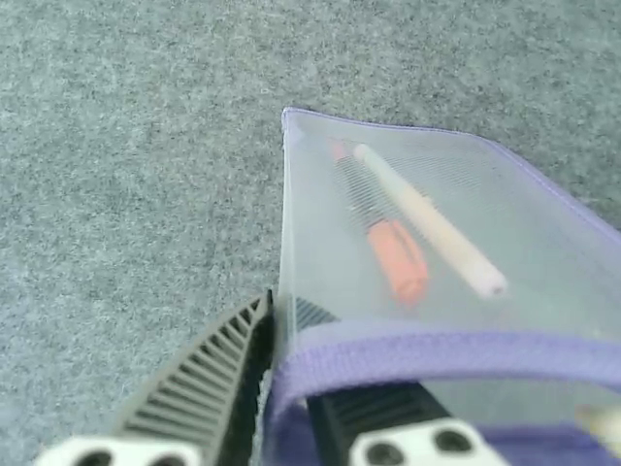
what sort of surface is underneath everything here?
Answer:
a grey, felt-like surface
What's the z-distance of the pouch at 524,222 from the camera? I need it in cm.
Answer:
Roughly 24.1 cm
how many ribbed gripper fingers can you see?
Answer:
two
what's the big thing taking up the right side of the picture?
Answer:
it's a see-through mesh pouch with purple trim.
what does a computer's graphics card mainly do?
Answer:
it handles drawing the images and video that show up on the screen.
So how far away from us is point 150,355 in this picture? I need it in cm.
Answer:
Roughly 25.6 cm
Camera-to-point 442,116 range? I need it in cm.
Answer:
Roughly 28.0 cm
